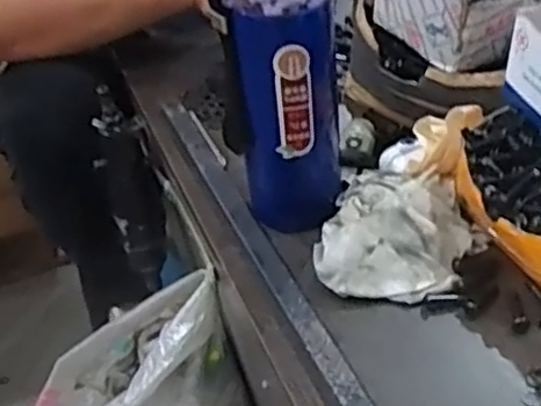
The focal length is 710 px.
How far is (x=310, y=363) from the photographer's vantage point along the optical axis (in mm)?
487

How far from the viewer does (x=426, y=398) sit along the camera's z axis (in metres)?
0.459

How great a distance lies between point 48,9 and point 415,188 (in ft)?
1.482

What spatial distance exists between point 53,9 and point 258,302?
0.431 metres

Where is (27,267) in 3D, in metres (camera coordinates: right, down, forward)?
(-0.457, 0.132, 1.453)

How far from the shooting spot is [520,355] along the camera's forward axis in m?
0.476

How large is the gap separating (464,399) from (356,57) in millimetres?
392

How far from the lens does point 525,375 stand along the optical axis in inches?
18.14

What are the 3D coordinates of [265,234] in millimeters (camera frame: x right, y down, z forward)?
(-2, 28, 593)

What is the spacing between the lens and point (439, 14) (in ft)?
2.071

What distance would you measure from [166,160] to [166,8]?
203mm

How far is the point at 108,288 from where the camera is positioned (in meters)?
0.959

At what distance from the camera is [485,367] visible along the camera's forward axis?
47.3 cm

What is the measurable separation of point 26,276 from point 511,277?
1142mm

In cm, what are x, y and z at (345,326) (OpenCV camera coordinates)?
(5.5, 9.1, 51.2)

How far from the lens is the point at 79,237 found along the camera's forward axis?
0.917 meters

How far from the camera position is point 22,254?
1435mm
